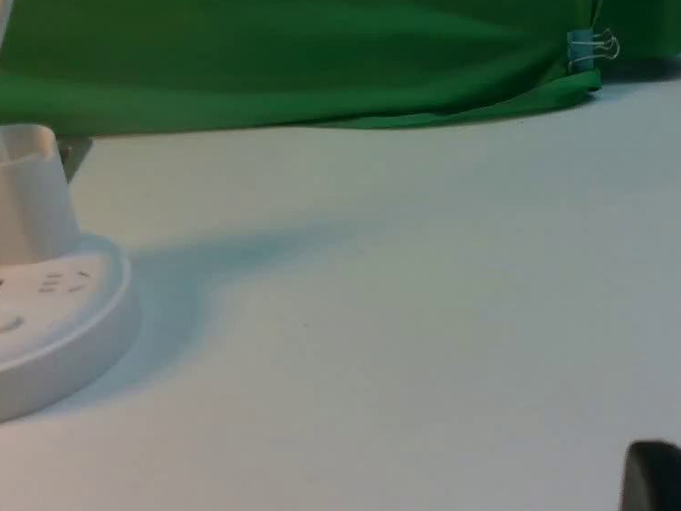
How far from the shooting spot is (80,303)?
412 mm

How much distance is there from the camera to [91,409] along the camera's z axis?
1.288 ft

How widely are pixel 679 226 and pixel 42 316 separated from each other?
1.194 ft

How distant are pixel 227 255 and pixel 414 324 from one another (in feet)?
0.46

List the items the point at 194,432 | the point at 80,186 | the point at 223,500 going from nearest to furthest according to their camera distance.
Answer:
the point at 223,500 → the point at 194,432 → the point at 80,186

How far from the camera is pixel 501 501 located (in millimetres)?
316

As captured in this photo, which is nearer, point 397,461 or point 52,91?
point 397,461

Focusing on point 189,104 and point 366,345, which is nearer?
point 366,345

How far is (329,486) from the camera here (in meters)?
0.33

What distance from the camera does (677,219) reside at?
1.653ft

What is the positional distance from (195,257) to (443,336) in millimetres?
173

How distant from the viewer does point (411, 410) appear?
37.0cm

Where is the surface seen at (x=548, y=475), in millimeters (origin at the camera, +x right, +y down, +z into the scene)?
(84, 90, 325)

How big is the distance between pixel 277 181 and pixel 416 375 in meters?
0.25

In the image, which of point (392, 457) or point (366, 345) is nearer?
point (392, 457)

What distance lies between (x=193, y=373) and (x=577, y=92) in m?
0.44

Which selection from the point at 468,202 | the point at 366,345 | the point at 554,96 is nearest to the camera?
the point at 366,345

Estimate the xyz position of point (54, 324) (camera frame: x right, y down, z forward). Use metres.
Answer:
(-0.132, 0.033, 0.399)

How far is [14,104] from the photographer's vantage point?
68.5cm

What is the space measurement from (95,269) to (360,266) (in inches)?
5.66

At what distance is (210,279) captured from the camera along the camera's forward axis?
0.49 m

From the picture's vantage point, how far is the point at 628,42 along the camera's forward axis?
2.412 feet

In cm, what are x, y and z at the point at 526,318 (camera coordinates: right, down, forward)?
(9.8, 3.3, 42.4)
